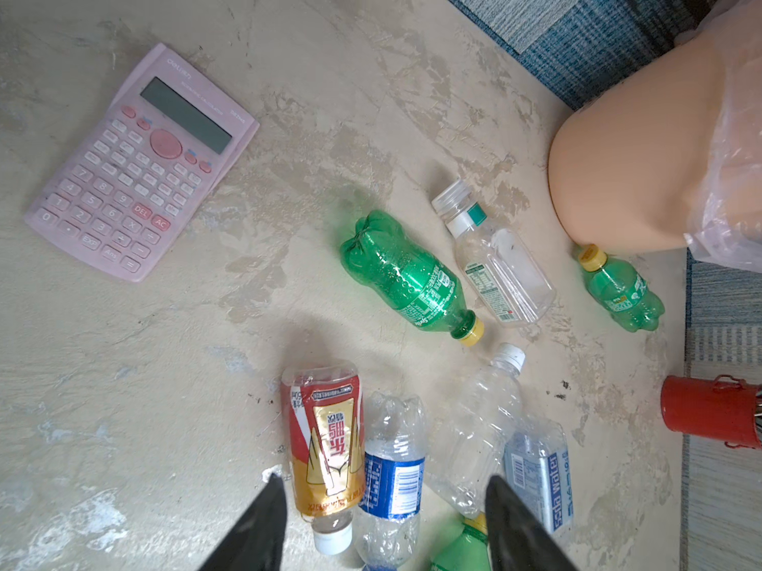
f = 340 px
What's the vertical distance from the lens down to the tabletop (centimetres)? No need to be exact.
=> 30
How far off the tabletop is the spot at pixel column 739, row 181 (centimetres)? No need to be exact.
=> 20
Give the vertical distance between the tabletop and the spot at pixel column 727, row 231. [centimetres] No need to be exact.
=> 18
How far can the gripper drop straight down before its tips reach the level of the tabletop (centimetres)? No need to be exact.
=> 22
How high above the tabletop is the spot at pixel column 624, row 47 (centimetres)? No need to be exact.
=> 8
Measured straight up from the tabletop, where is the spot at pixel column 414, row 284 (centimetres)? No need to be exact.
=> 5
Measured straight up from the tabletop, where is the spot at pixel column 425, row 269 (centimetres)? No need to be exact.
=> 6
